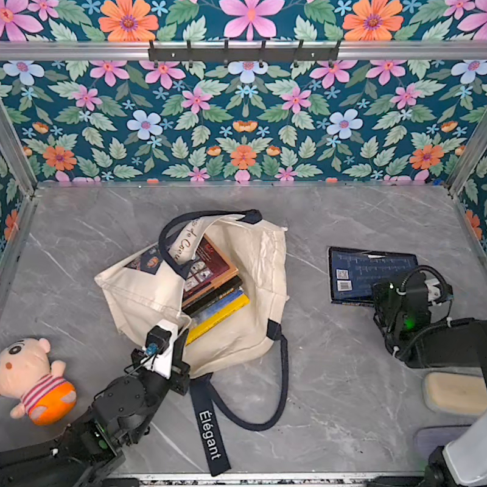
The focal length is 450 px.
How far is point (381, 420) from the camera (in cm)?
84.4
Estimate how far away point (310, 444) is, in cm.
81.9
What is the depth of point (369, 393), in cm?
87.4
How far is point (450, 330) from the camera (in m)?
0.63
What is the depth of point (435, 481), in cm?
66.5
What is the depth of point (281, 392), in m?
0.86
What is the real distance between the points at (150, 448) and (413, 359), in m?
0.49
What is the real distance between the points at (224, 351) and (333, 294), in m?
0.28
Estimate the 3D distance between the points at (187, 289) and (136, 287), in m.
0.11
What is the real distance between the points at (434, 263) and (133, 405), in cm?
77.9
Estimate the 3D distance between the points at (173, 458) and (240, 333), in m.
0.26
